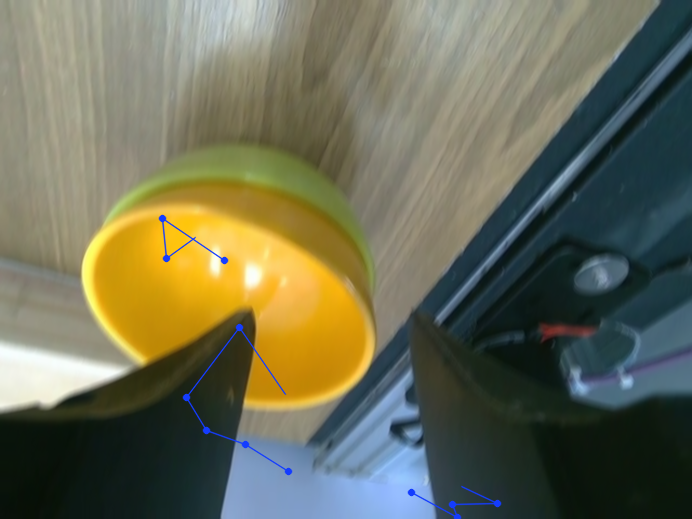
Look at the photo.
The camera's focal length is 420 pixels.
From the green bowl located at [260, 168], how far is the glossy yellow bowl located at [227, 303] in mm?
91
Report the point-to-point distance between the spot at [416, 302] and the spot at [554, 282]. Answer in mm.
85
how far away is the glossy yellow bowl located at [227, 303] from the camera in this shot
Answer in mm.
213
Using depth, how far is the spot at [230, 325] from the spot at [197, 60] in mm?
113
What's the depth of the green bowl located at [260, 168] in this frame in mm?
145
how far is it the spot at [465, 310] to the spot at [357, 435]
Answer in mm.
213
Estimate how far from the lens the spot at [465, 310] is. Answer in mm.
290
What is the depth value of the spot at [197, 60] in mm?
169
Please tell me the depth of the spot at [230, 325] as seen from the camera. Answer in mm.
124
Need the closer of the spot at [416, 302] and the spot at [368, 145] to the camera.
spot at [368, 145]
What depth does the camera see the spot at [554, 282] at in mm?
260
